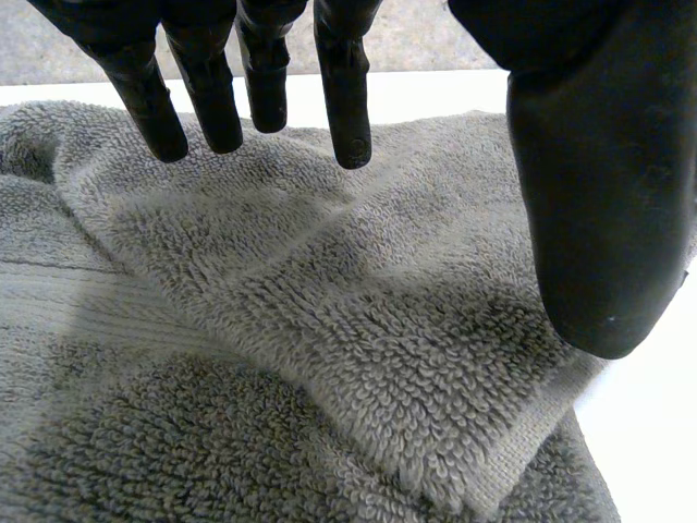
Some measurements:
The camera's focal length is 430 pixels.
So how far away from us is the spot at pixel (371, 48) in this picture? -> 70.8 centimeters.
please estimate depth for the spot at pixel (232, 48) -> 62.0 centimeters.
How far is the spot at pixel (485, 68) from where the picture was taken? -> 82.2 centimeters.
Of the spot at pixel (415, 98) and the spot at pixel (655, 454), which one is farther from the camera? -> The spot at pixel (415, 98).
